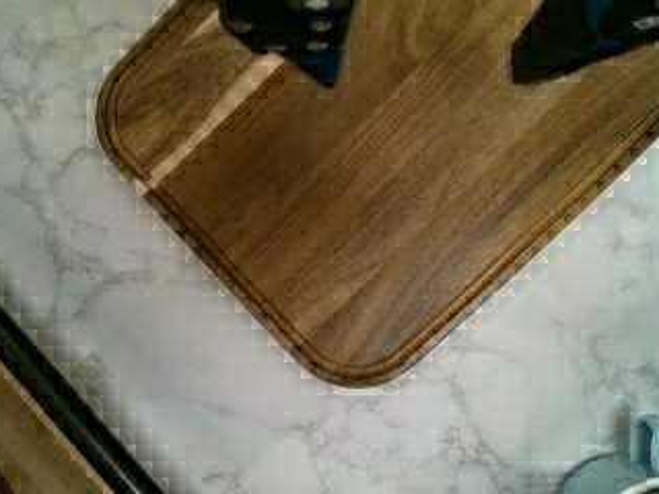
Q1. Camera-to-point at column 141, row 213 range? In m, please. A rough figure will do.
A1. Maybe 0.48 m.

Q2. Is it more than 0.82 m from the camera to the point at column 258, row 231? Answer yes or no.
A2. No

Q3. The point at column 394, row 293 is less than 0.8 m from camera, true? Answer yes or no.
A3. Yes

